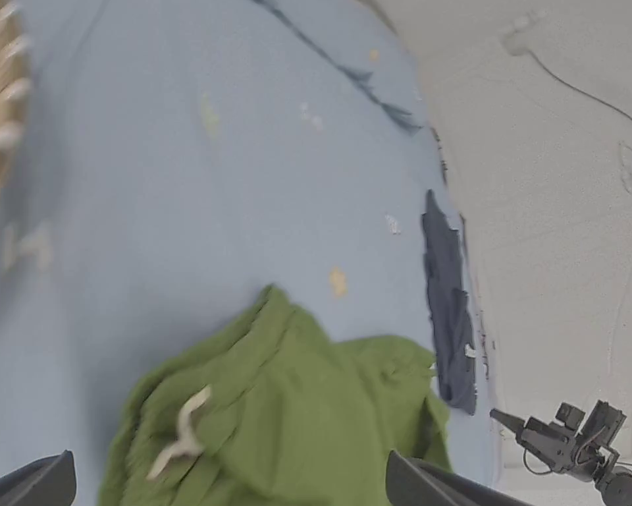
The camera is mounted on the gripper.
**What is the depth value of the point at (99,80)? Use inches. No need to be exact.**
Somewhere near 9 inches.

**quick check: the point at (31,356) or the point at (186,128) closer to cam?**
The point at (31,356) is the nearer one.

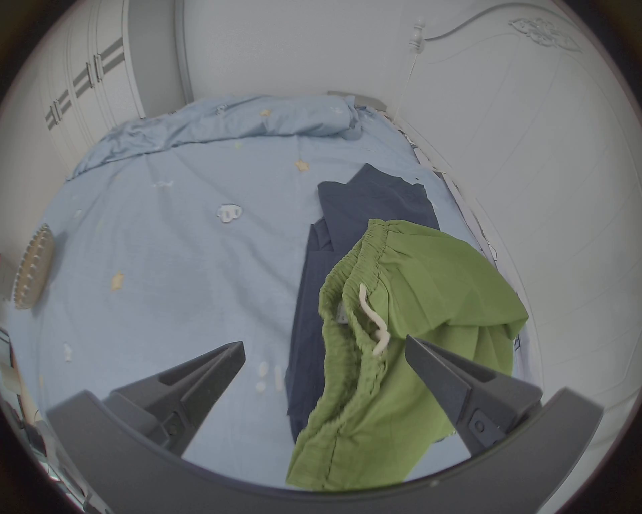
**What is the depth value of the point at (369,226)? Use inches. No need to be exact.**
Somewhere near 9 inches.

**quick check: the point at (402,312) or the point at (222,263) closer to cam?**
The point at (402,312) is the nearer one.

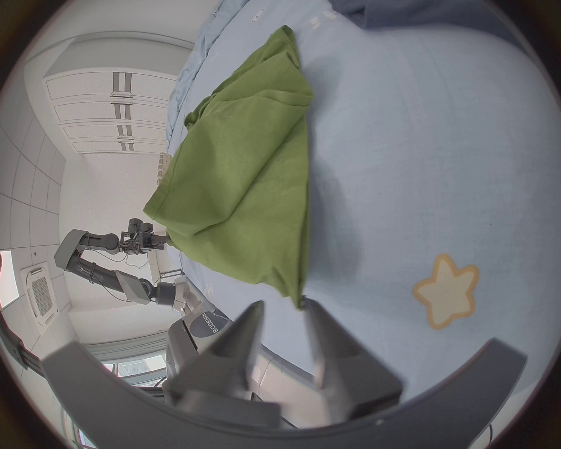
**What is the depth value of the point at (280,307)? Use inches. No need to be exact.**
Somewhere near 5 inches.

**quick check: the point at (373,330) or the point at (236,242) closer to cam?**
The point at (373,330) is the nearer one.

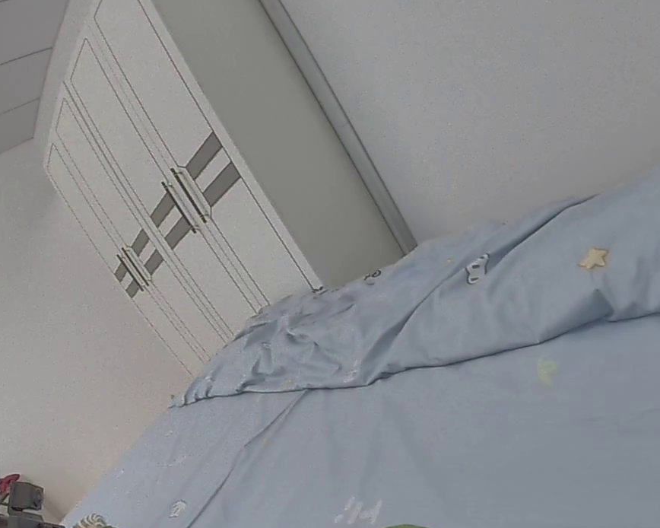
**What is the depth value of the point at (309,73)? Use inches. No need to be exact.**
Somewhere near 65 inches.

**quick check: the point at (359,30) or the point at (316,430) closer to cam?**
The point at (316,430) is the nearer one.

